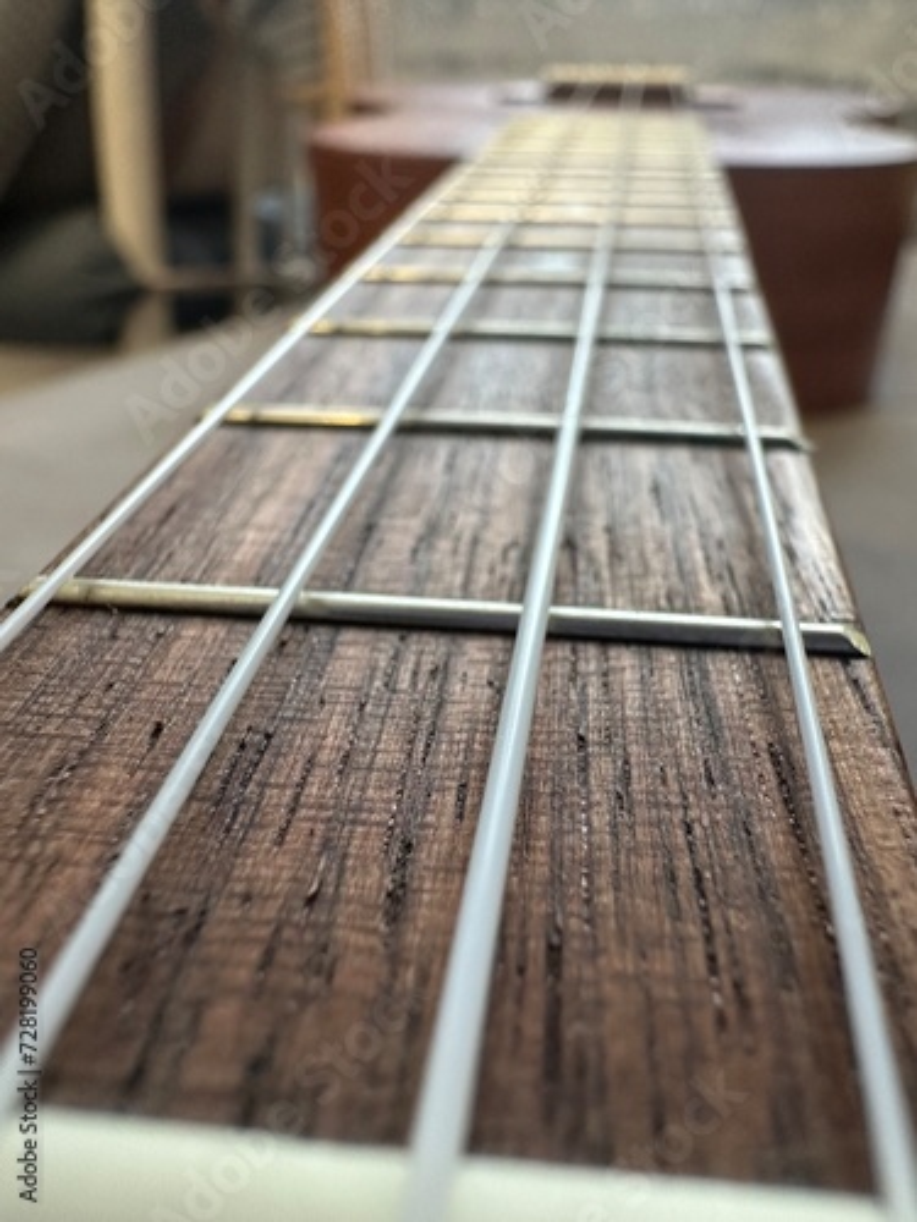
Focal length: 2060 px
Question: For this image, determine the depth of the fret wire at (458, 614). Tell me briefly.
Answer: The z-distance from the camera to the fret wire at (458, 614) is 8.9 cm.

